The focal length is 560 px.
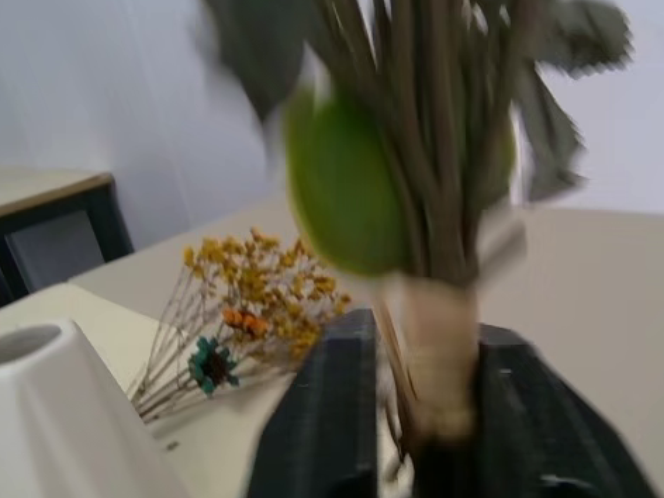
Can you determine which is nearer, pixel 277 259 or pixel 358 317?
pixel 358 317

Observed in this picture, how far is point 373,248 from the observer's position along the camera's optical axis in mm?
80

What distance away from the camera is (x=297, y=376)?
0.077 meters

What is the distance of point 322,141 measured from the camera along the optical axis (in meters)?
0.079

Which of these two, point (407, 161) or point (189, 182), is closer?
point (407, 161)

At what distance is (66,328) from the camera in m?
0.201

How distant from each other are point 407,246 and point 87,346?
0.159 m

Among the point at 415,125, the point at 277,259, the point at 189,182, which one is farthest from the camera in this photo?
the point at 189,182

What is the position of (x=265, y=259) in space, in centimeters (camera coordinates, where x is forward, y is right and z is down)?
(43.4, -5.1, 0.8)

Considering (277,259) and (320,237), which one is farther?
(277,259)

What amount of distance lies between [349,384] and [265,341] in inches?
13.82

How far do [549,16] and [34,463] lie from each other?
20.1 centimetres

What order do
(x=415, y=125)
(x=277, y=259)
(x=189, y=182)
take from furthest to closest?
(x=189, y=182) > (x=277, y=259) > (x=415, y=125)

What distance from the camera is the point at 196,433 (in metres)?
0.375

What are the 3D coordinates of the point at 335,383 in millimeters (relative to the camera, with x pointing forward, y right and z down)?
(74, 1, 18)

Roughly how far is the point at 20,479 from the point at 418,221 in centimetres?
18.2

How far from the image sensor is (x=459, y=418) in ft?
0.262

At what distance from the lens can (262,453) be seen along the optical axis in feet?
0.216

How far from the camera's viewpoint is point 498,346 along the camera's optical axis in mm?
82

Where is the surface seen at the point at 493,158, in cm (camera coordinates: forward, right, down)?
(8.1, 2.4, -1.3)

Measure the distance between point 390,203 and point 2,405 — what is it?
0.169m

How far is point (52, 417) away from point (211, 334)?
0.251 m

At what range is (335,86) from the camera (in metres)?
0.078
